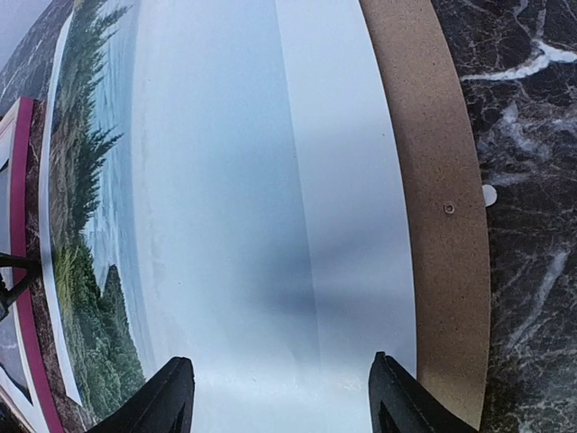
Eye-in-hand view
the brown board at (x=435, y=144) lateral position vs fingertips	5.6 cm to the right
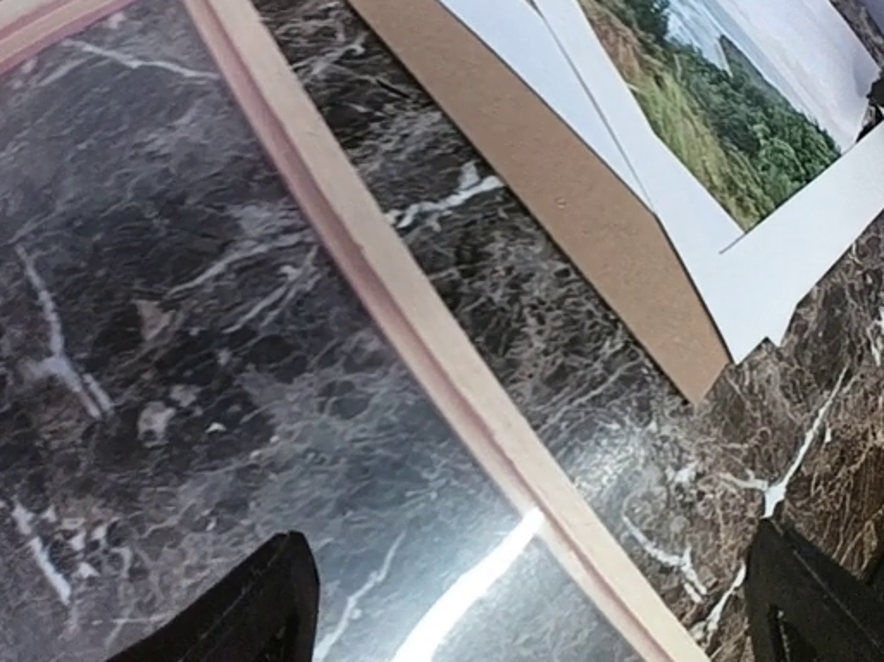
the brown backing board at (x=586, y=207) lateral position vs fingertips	2.6 cm to the right
